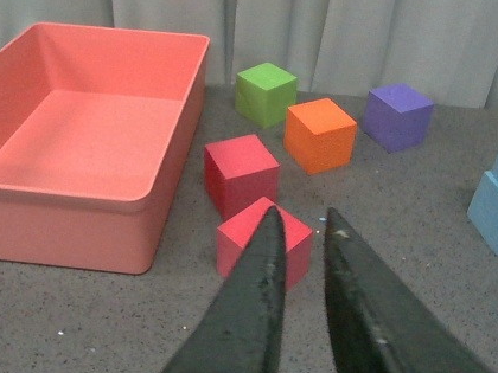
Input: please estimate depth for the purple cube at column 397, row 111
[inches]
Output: 22.7 inches
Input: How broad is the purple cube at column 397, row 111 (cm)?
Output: 8.1 centimeters
